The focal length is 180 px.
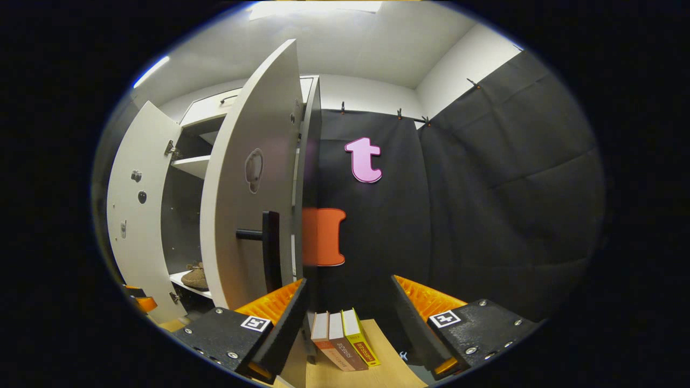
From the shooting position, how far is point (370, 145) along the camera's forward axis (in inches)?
35.31

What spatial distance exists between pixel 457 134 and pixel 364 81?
1.350 meters

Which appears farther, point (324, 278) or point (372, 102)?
point (372, 102)

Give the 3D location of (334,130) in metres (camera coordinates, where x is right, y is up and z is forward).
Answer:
(-0.065, 0.438, 0.907)

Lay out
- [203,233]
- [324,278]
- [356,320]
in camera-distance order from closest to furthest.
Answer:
1. [203,233]
2. [356,320]
3. [324,278]

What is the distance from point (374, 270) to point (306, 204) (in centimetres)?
56.8

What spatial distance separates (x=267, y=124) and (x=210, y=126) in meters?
0.499

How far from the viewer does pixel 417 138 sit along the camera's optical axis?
0.909 m

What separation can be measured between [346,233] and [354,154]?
46.0 cm

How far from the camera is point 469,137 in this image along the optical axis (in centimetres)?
58.6

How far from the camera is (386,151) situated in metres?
0.894

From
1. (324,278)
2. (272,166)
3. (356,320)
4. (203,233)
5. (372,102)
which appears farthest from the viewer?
(372,102)

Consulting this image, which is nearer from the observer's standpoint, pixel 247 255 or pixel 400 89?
pixel 247 255

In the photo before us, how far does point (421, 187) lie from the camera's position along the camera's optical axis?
839mm

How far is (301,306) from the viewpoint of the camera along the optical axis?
11.1 cm

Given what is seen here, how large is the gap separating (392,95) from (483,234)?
161.1 cm

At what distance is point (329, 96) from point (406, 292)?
1681 mm

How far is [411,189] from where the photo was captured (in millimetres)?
839

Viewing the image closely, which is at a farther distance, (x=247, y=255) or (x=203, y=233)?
(x=247, y=255)

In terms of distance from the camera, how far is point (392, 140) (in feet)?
2.990

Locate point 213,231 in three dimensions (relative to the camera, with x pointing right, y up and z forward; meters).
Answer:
(-0.093, -0.027, 0.092)

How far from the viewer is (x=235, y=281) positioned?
0.108m

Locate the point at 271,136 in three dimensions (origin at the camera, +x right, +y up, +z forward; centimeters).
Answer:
(-10.3, 9.9, 20.9)
